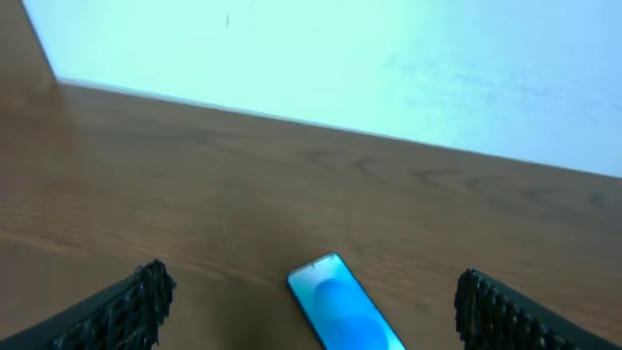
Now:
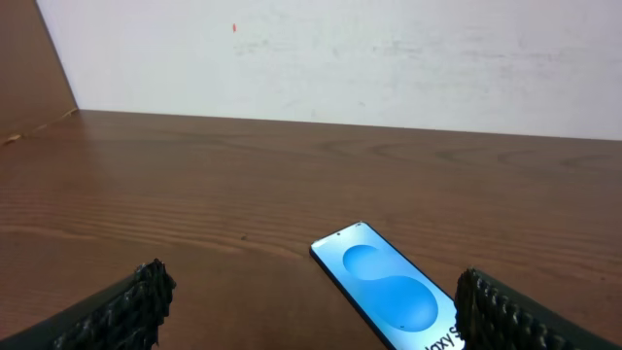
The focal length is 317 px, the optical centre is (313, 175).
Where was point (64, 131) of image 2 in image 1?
[43, 111]
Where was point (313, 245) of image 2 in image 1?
[289, 276]
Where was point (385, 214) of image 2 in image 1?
[356, 243]
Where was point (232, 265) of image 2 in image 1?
[215, 292]
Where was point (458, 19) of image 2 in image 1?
[454, 45]
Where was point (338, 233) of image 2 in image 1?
[313, 265]
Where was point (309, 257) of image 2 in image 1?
[284, 288]
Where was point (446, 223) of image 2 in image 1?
[409, 257]
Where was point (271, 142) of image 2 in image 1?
[257, 145]
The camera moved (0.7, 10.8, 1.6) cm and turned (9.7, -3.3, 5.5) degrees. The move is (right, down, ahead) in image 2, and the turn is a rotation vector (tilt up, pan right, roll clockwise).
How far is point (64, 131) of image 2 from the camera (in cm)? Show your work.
Match in image 1: (43, 111)
Lens distortion: small
Without the rotation = (43, 111) rotated by (-9.7, 3.3, -5.5) degrees = (74, 191)
Shift in y = 191 − 131 = 60 px
Pixels from centre = 191 − 175 = 16 px
Depth = (focal length × move down − pixels from centre × move ahead) ÷ shift = (317 × 10.8 − 16 × 1.6) ÷ 60 = (3423.6 − 25.6) ÷ 60 = 3398 ÷ 60 = 56.6 cm
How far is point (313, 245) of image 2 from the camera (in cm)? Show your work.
Match in image 1: (289, 276)
Lens distortion: small
Without the rotation = (289, 276) rotated by (-9.7, 3.3, -5.5) degrees = (319, 340)
Shift in y = 340 − 245 = 95 px
Pixels from centre = 340 − 175 = 165 px
Depth = (focal length × move down − pixels from centre × move ahead) ÷ shift = (317 × 10.8 − 165 × 1.6) ÷ 95 = (3423.6 − 264) ÷ 95 = 3159.6 ÷ 95 = 33.3 cm
